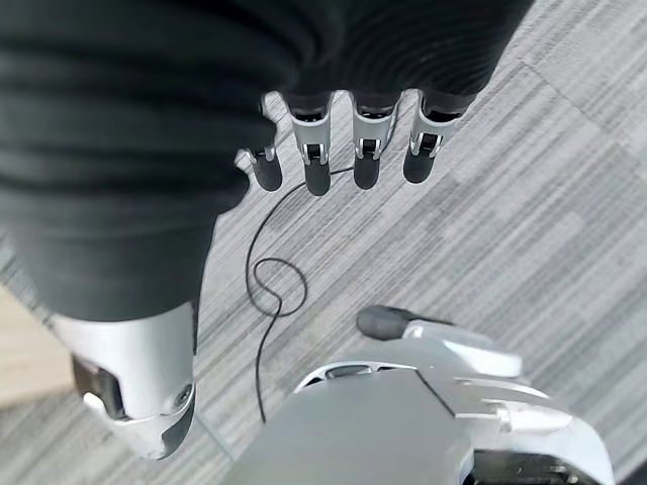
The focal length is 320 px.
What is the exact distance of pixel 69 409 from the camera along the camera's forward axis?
69.5cm

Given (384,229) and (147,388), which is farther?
(384,229)

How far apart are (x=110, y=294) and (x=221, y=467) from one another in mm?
722

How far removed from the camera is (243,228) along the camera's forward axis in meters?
0.66

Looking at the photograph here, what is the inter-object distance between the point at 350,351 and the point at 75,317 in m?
0.59

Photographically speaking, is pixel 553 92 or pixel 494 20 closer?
pixel 494 20

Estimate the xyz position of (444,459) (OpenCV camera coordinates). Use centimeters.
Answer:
(7.7, 11.4, 18.0)

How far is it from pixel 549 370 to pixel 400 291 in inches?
11.34

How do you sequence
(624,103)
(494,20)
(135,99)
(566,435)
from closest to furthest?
(135,99) → (494,20) → (566,435) → (624,103)

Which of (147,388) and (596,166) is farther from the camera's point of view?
(596,166)

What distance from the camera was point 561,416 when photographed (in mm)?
225

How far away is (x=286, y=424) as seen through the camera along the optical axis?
0.748 feet

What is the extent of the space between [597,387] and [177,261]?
756 millimetres

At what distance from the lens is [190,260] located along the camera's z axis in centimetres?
7.1

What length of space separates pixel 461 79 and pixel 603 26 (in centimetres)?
78.5

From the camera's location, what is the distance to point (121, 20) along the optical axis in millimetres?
45

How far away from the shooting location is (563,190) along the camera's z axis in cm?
57.2

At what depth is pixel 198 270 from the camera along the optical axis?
76 millimetres

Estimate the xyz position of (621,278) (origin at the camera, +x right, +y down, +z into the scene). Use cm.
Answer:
(54.9, 3.9, 55.4)

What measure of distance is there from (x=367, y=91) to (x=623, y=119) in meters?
0.75

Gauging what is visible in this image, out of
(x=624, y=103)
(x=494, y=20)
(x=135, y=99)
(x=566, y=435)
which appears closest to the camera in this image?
(x=135, y=99)

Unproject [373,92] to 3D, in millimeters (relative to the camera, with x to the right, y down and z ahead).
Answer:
(20, -48, 94)

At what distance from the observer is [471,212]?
0.59m
